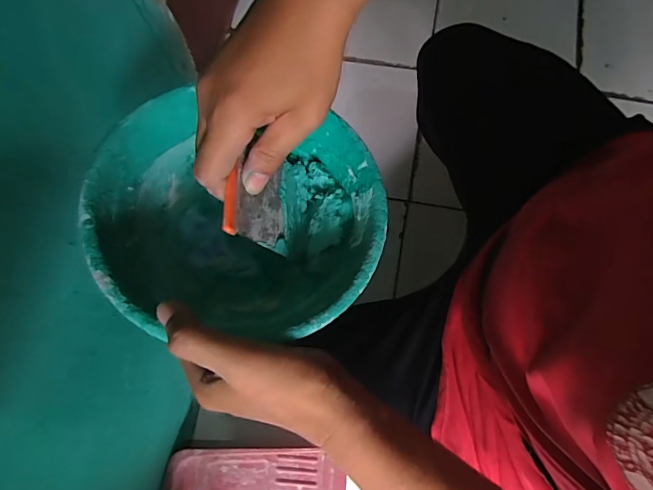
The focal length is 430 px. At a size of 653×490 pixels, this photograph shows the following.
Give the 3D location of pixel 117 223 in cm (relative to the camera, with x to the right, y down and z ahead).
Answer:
(-14.4, -1.5, 29.5)

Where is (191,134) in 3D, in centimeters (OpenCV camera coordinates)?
(-10.7, -8.7, 33.9)

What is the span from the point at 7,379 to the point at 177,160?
0.674 ft

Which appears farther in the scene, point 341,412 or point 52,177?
point 52,177

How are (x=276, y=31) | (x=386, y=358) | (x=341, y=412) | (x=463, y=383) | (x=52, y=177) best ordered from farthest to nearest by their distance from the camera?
(x=386, y=358) → (x=463, y=383) → (x=52, y=177) → (x=341, y=412) → (x=276, y=31)

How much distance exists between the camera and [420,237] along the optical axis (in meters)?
0.792

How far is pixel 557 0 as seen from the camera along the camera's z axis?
88.2cm

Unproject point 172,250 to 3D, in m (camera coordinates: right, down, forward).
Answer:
(-0.120, 0.004, 0.332)

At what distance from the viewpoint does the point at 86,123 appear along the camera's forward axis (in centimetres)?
34.9

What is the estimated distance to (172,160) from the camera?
34.2cm

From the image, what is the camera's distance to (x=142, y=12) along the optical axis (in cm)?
39.8

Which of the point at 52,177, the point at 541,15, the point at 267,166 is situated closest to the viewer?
the point at 267,166

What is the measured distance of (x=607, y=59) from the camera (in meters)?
0.900

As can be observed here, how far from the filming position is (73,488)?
0.429 m

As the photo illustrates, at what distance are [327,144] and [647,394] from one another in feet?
0.836

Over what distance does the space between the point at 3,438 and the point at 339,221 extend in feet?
0.969

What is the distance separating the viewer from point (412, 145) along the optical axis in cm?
86.3

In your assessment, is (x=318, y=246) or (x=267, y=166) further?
(x=318, y=246)

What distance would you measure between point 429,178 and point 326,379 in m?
0.657

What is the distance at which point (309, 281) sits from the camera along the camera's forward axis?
331mm

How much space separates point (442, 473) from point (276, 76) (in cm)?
25.8

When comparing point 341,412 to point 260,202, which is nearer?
point 341,412

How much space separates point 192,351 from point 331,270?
0.403ft
